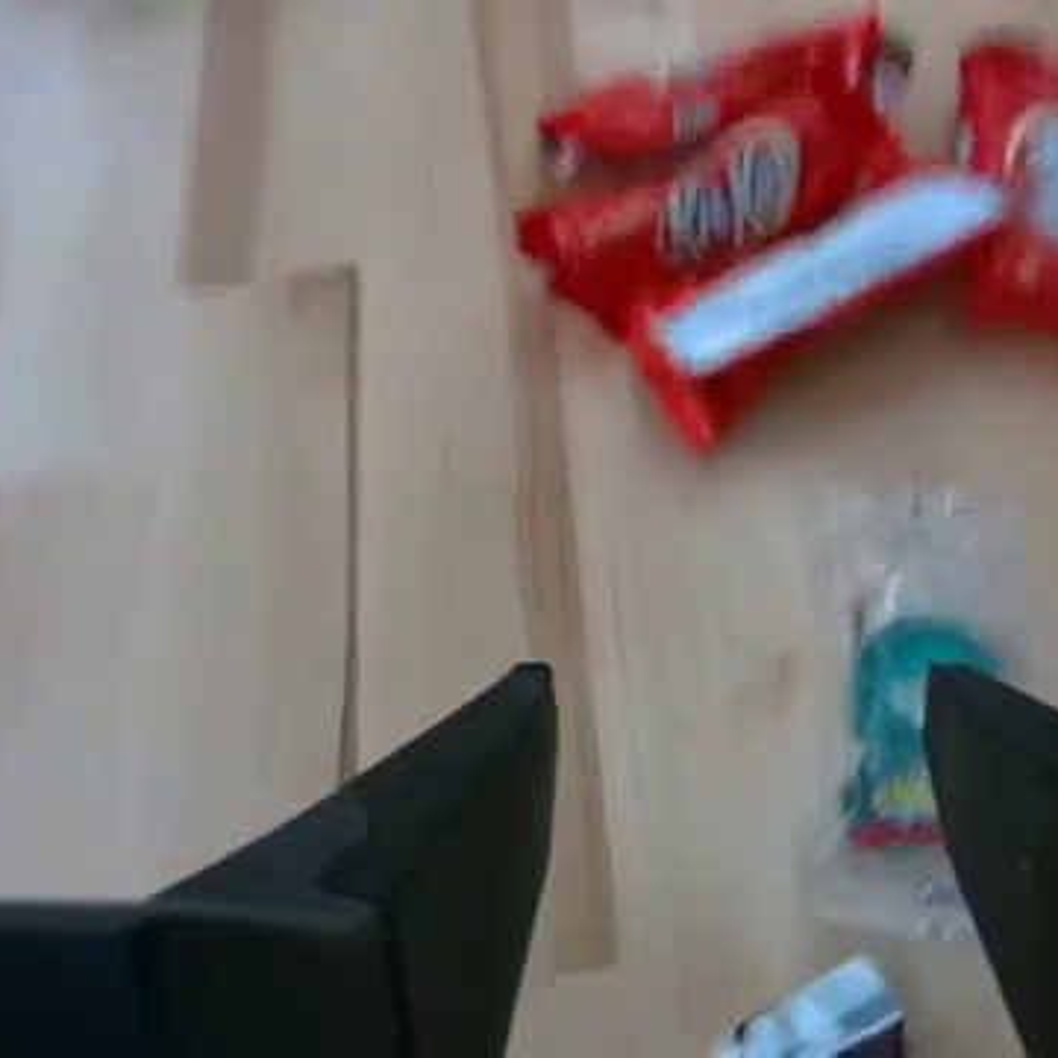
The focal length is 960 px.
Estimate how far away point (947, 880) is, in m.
0.16
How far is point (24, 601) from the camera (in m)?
0.19
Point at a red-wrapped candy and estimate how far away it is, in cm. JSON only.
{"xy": [645, 236], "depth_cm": 18.9}
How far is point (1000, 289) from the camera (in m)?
0.19
